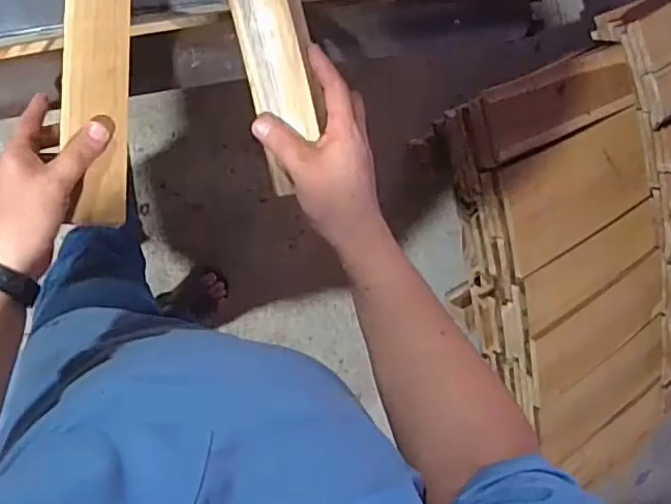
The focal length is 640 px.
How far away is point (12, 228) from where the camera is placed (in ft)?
1.260

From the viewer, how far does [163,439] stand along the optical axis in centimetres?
31.9

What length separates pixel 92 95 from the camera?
0.435 m

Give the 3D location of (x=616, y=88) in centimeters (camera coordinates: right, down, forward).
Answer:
(72.0, -35.8, 143.7)

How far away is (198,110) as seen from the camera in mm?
1363

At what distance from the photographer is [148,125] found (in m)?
1.316

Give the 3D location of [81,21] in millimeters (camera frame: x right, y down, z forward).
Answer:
(-186, -173, 426)

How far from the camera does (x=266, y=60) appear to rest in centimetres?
50.7

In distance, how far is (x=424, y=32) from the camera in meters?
0.657

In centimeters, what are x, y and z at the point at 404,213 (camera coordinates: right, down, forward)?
(18.8, -9.9, 171.4)

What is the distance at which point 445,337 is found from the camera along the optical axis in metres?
0.484

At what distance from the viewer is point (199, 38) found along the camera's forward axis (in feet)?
1.878
